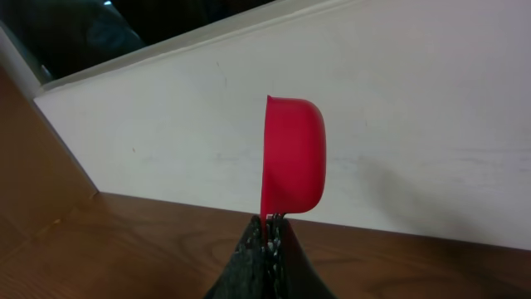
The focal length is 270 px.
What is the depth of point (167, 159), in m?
0.638
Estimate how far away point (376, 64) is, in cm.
31.8
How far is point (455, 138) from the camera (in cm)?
32.6
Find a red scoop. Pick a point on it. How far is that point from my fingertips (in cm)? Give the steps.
Where the fingertips would meet: at (262, 246), depth ≈ 9.5 cm
Red scoop: at (294, 174), depth ≈ 9.3 cm
Ahead = object depth − fingertip depth = 9.3 − 9.5 = -0.2 cm
Right of the fingertips ≈ 1.1 cm
Down from the fingertips ≈ -2.6 cm
Straight-line distance = √(ahead² + right² + down²) = √((-0.2)² + 1.1² + (-2.6)²) = 2.8 cm
